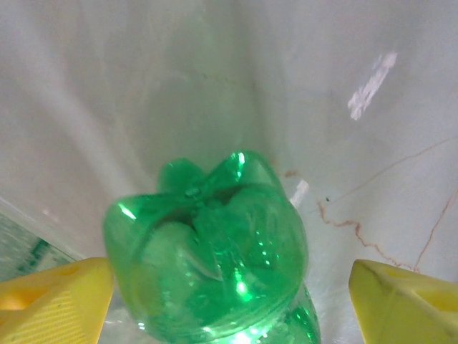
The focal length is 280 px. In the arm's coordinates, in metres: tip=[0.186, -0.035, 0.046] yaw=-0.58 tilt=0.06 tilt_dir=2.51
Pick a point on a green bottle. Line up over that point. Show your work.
Green bottle: pixel (209, 254)
Spot straight below the gripper: (231, 272)
Offset right in the picture ≈ -0.007 m
Offset up in the picture ≈ 0.014 m
Picture right, in the arm's axes = (cos(yaw), sin(yaw)) = (cos(-0.58), sin(-0.58)) = (0.836, -0.548)
Picture up, in the arm's axes = (-sin(yaw), cos(yaw)) = (0.548, 0.836)
Move = offset right · picture right + offset up · picture up = -0.007 · (0.836, -0.548) + 0.014 · (0.548, 0.836) = (0.002, 0.016) m
New position = tip + move = (0.186, -0.035) + (0.002, 0.016) = (0.188, -0.019) m
Length of the move = √(0.002² + 0.016²) = 0.016 m
Lined up before the move (within 0.02 m)? 0.016 < 0.02, so yes
